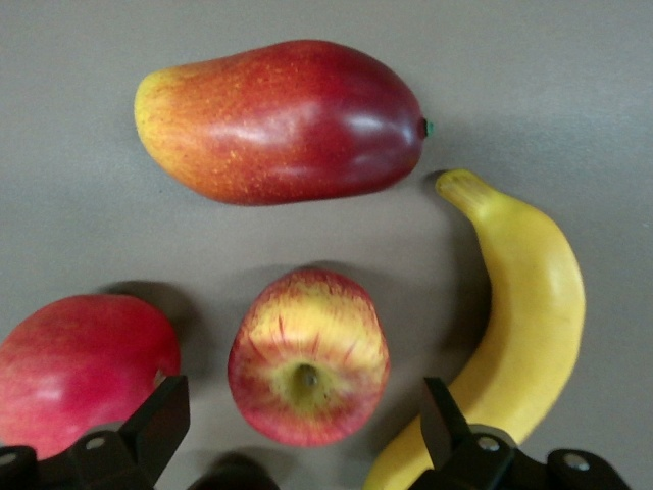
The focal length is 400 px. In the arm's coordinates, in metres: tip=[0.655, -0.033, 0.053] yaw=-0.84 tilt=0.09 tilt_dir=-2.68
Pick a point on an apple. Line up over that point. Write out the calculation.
Apple: at (309, 366)
Spot straight below the gripper: (304, 398)
Offset right in the image ≈ 0.002 m
Offset up in the image ≈ 0.013 m
Image right, in the arm's axes = (cos(yaw), sin(yaw)) = (cos(-0.84), sin(-0.84)) = (0.667, -0.745)
Image up, in the arm's axes = (-sin(yaw), cos(yaw)) = (0.745, 0.667)
Move = offset right * image right + offset up * image up = 0.002 * (0.667, -0.745) + 0.013 * (0.745, 0.667) = (0.011, 0.007) m
Goal = tip + move = (0.655, -0.033) + (0.011, 0.007) = (0.666, -0.026) m
Distance to move = sqrt(0.011^2 + 0.007^2) = 0.013 m
Lined up before moving (within 0.02 m)? 0.013 < 0.02, so yes
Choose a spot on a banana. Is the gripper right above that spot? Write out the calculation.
Banana: at (513, 378)
Spot straight below the gripper: (304, 398)
Offset right in the image ≈ 0.097 m
Offset up in the image ≈ -0.004 m
Image right, in the arm's axes = (cos(yaw), sin(yaw)) = (cos(-0.84), sin(-0.84)) = (0.667, -0.745)
Image up, in the arm's axes = (-sin(yaw), cos(yaw)) = (0.745, 0.667)
Move = offset right * image right + offset up * image up = 0.097 * (0.667, -0.745) + (-0.004) * (0.745, 0.667) = (0.062, -0.075) m
Goal = tip + move = (0.655, -0.033) + (0.062, -0.075) = (0.717, -0.108) m
Distance to move = sqrt(0.062^2 + (-0.075)^2) = 0.097 m
Lined up (within 0.02 m)? 0.097 >= 0.02, so no
